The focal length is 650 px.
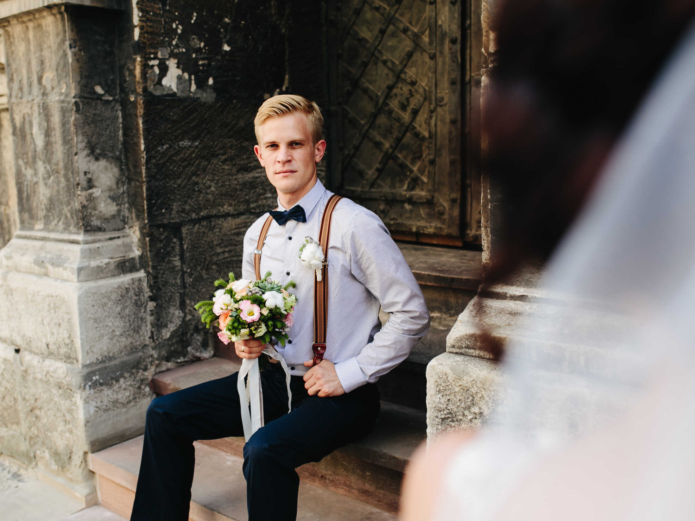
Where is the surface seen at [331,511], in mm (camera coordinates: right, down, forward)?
(-60, 911, 2355)

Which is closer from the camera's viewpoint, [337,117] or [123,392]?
[123,392]

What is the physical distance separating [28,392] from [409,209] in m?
2.15

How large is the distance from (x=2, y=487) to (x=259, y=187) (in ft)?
6.40

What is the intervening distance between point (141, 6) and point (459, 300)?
1.97 meters

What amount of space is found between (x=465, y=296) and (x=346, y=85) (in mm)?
1413

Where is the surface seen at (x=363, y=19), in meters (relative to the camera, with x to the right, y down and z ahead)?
(0.09, -1.30, 3.51)

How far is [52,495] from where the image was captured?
303 cm

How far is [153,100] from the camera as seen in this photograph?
117 inches

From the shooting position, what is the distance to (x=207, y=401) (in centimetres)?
228

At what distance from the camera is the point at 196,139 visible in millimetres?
3162

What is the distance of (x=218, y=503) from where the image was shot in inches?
97.3

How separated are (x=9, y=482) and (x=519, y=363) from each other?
3.23 metres

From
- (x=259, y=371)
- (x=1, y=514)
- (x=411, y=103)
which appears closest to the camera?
(x=259, y=371)

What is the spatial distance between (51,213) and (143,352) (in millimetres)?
792

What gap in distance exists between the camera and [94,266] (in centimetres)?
293

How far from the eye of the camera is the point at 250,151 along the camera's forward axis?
3.42 metres

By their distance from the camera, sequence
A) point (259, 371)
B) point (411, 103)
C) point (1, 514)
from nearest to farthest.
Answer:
point (259, 371)
point (1, 514)
point (411, 103)

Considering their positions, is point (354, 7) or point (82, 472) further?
point (354, 7)

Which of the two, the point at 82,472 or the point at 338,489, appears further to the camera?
the point at 82,472

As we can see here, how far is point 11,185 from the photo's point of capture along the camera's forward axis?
372 cm

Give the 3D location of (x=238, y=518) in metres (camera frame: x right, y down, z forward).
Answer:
(-0.39, 0.94, 2.35)

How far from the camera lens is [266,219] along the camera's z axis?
2.39 metres
